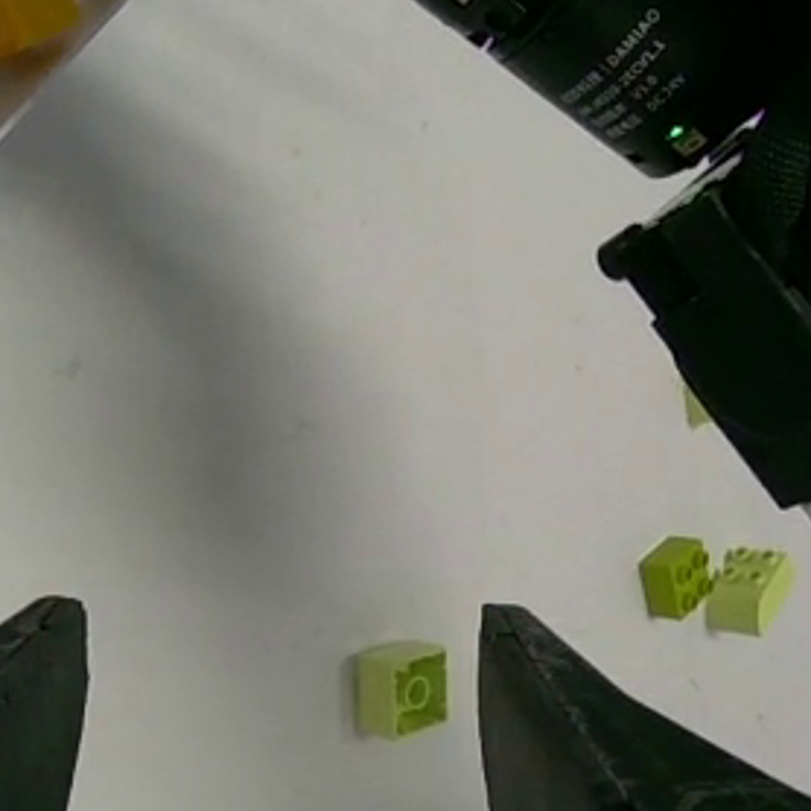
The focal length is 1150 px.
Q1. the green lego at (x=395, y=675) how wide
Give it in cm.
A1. I'd estimate 3.7 cm.

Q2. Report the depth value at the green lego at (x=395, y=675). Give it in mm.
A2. About 451 mm from the camera.

